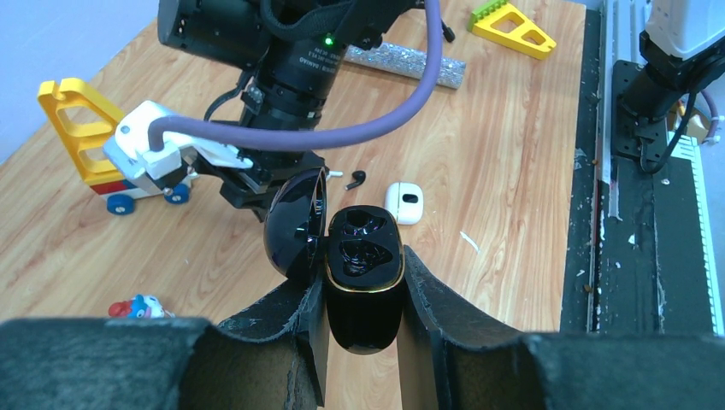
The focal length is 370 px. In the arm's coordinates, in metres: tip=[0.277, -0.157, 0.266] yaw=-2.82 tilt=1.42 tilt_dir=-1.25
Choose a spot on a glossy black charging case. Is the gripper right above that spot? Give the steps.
Glossy black charging case: pixel (363, 286)
Where the gripper would land: (365, 251)
Offset right in the picture ≈ 0.000 m
Offset up in the picture ≈ -0.028 m
Picture right, in the arm's axes = (cos(yaw), sin(yaw)) = (cos(-2.82), sin(-2.82)) = (-0.949, -0.316)
Picture up, in the arm's axes = (-sin(yaw), cos(yaw)) = (0.316, -0.949)
Move = offset right × picture right + offset up × picture up = 0.000 × (-0.949, -0.316) + (-0.028) × (0.316, -0.949) = (-0.009, 0.027) m
Goal = tip + move = (0.277, -0.157) + (-0.009, 0.027) = (0.268, -0.130) m
Length of the move = √((-0.009)² + 0.027²) = 0.028 m
Lined up (within 0.02 m)? 0.028 ≥ 0.02, so no
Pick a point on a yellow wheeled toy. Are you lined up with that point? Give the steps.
Yellow wheeled toy: pixel (81, 128)
Where the gripper would land: (365, 251)
Offset right in the picture ≈ -0.276 m
Offset up in the picture ≈ 0.183 m
Picture right, in the arm's axes = (cos(yaw), sin(yaw)) = (cos(-2.82), sin(-2.82)) = (-0.949, -0.316)
Picture up, in the arm's axes = (-sin(yaw), cos(yaw)) = (0.316, -0.949)
Move = offset right × picture right + offset up × picture up = -0.276 × (-0.949, -0.316) + 0.183 × (0.316, -0.949) = (0.320, -0.086) m
Goal = tip + move = (0.277, -0.157) + (0.320, -0.086) = (0.597, -0.243) m
Length of the move = √(0.320² + (-0.086)²) = 0.331 m
Lined up (within 0.02 m)? 0.331 ≥ 0.02, so no
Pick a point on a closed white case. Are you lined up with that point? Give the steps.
Closed white case: pixel (403, 202)
Where the gripper would land: (365, 251)
Offset right in the picture ≈ 0.037 m
Offset up in the picture ≈ 0.165 m
Picture right, in the arm's axes = (cos(yaw), sin(yaw)) = (cos(-2.82), sin(-2.82)) = (-0.949, -0.316)
Picture up, in the arm's axes = (-sin(yaw), cos(yaw)) = (0.316, -0.949)
Move = offset right × picture right + offset up × picture up = 0.037 × (-0.949, -0.316) + 0.165 × (0.316, -0.949) = (0.017, -0.168) m
Goal = tip + move = (0.277, -0.157) + (0.017, -0.168) = (0.294, -0.325) m
Length of the move = √(0.017² + (-0.168)²) = 0.169 m
Lined up (within 0.02 m)? 0.169 ≥ 0.02, so no
